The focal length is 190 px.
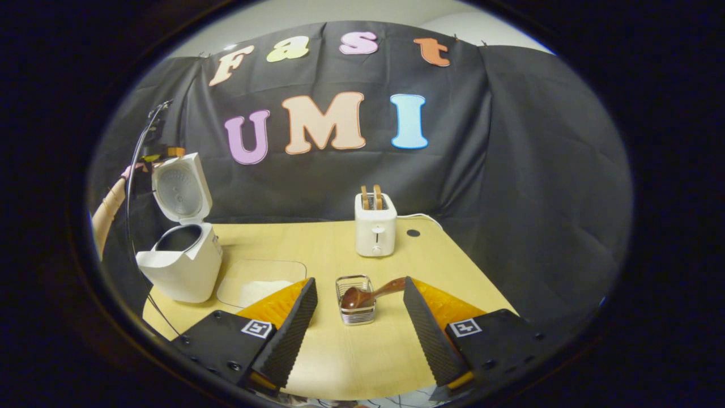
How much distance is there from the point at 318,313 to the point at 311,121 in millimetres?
808

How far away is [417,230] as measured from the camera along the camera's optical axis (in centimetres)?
71.9

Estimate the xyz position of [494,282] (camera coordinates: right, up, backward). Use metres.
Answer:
(0.687, -0.430, -0.676)

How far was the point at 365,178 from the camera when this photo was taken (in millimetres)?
819

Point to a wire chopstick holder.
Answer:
(356, 314)

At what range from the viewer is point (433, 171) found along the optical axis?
78.0cm

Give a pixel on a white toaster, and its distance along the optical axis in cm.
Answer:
(375, 224), 51.0 cm

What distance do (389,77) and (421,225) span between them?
2.654 feet

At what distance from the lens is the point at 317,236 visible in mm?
684

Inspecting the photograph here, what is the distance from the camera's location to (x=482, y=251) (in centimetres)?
79.5

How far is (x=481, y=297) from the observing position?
1.177 feet

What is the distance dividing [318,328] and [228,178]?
0.88 metres

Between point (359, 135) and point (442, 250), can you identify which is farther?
point (359, 135)

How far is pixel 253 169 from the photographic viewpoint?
2.466ft

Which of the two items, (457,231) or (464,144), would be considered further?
(457,231)

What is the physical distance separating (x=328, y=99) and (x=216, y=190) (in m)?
0.79

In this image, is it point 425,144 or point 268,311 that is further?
point 425,144

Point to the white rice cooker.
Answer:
[184,263]

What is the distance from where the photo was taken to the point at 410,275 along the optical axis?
1.582 feet

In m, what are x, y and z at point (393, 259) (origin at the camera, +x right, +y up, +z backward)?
(0.103, -0.182, -0.558)

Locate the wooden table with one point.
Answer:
(340, 351)
